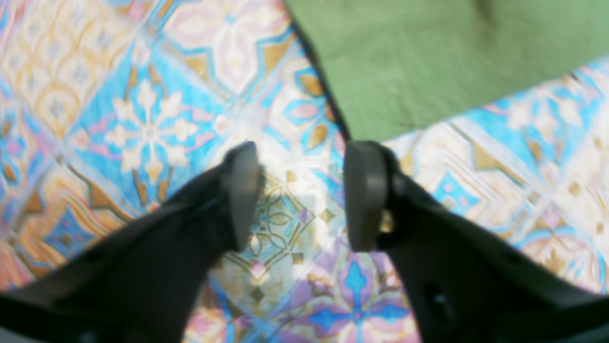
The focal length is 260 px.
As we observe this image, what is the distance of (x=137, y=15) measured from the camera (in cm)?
16.7

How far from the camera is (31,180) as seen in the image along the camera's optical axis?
0.562 ft

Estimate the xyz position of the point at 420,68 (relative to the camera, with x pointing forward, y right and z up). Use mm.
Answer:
(160, 70, 66)

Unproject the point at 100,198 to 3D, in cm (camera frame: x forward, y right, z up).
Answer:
(16.9, -13.7, -1.6)

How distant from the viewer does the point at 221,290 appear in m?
0.167

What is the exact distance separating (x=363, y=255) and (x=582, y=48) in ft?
0.614

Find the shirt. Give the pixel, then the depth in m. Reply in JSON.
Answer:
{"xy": [428, 62], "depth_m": 0.160}

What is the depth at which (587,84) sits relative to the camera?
157mm

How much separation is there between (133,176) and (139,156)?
1.4cm

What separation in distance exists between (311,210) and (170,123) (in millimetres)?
107

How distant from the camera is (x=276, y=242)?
16.5cm

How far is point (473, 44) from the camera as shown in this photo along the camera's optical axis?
159mm

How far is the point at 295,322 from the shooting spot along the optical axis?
16.5 centimetres

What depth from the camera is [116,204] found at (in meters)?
0.168

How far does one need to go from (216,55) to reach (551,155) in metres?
0.219
